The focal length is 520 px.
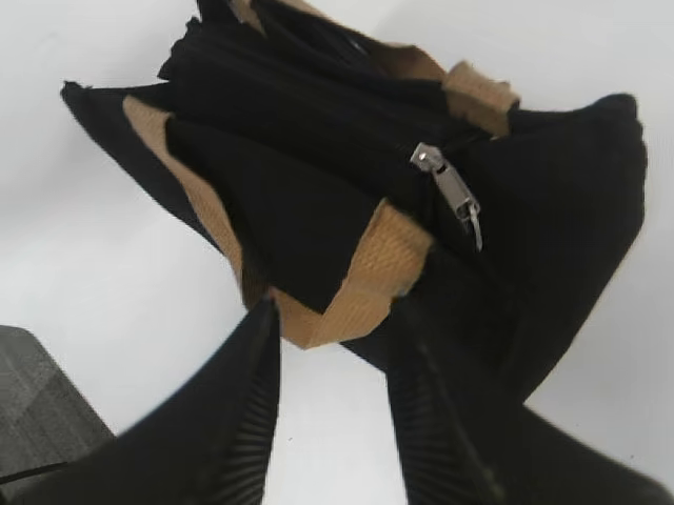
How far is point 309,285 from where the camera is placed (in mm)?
287

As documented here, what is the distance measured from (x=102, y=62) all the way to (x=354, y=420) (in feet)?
1.355

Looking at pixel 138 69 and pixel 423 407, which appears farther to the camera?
pixel 138 69

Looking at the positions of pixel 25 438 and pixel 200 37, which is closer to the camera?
pixel 200 37

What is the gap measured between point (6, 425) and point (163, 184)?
138.7 cm

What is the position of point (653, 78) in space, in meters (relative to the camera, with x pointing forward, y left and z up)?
(0.334, -0.201, 0.099)

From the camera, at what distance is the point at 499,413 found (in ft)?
0.244

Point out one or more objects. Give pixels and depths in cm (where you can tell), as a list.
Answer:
- dark grey block (32, 410): 131.1 cm
- bag (316, 200)

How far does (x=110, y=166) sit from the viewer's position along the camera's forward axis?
47.5cm

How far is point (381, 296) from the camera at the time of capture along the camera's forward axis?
217 mm

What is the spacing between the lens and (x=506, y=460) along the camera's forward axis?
0.206ft

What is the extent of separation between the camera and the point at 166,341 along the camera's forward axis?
0.408 m

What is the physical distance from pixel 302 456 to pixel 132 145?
22.8 cm

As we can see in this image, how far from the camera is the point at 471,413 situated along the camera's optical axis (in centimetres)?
7.4

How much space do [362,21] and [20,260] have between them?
1.233ft

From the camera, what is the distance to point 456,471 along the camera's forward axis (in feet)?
0.210

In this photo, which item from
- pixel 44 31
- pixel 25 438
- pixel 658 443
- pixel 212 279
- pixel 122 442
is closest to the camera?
pixel 122 442

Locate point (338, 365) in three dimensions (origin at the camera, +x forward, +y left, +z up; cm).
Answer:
(35.5, 0.1, -9.1)
